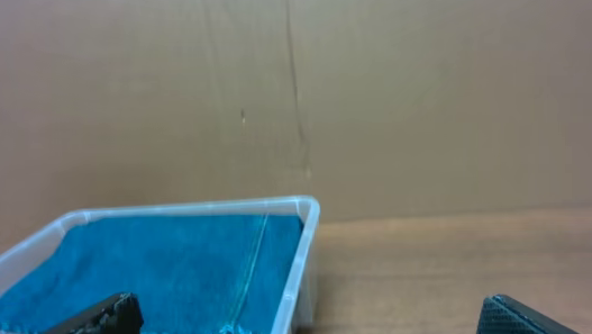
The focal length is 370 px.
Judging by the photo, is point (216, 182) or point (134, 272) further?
point (216, 182)

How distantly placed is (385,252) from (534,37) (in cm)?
39.4

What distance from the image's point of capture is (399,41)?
1.858 ft

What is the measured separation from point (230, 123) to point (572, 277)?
560mm

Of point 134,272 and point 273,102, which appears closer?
point 134,272

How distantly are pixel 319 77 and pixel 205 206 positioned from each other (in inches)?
10.97

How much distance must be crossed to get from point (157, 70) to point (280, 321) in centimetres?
51.3

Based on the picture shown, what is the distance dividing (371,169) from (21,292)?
1.674 ft

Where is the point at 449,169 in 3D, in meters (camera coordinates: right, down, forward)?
(0.267, 0.004, 0.621)

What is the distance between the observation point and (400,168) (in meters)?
0.634

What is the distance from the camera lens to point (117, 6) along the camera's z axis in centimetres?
61.4

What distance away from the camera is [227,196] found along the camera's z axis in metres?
0.707

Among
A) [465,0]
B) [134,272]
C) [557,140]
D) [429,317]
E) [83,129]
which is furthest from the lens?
[83,129]

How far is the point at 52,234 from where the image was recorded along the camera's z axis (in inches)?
20.22

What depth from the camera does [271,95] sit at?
62.7 centimetres

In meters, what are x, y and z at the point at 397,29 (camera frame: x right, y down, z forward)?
(0.156, -0.211, 0.561)

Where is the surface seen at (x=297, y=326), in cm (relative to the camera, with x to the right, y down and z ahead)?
(0.2, 19.3, 43.4)

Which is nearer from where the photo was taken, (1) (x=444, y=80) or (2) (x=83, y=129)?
(1) (x=444, y=80)

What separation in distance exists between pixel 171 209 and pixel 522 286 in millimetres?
479

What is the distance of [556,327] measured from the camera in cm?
6.8

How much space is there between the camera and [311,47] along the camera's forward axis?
59.0 centimetres

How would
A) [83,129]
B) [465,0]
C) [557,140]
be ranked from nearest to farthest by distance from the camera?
1. [465,0]
2. [557,140]
3. [83,129]

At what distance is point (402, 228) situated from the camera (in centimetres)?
62.4
